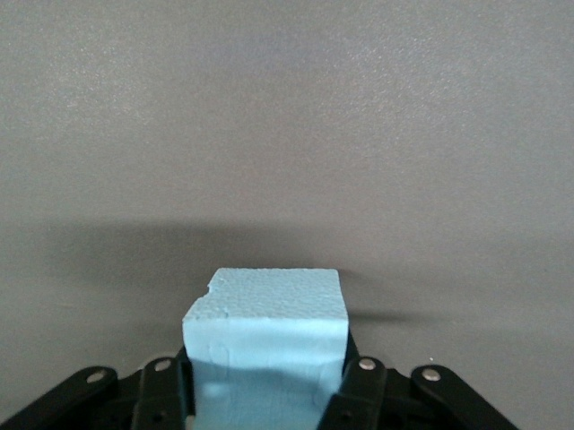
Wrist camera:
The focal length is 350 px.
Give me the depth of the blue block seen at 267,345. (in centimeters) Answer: 12.1 centimeters
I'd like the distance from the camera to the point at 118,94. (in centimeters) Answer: 17.0 centimeters
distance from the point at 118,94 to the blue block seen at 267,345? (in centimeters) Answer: 13.9 centimeters
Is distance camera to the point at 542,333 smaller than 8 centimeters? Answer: No
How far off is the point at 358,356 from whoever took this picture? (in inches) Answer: 4.8 inches
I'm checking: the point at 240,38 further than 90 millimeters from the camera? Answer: Yes
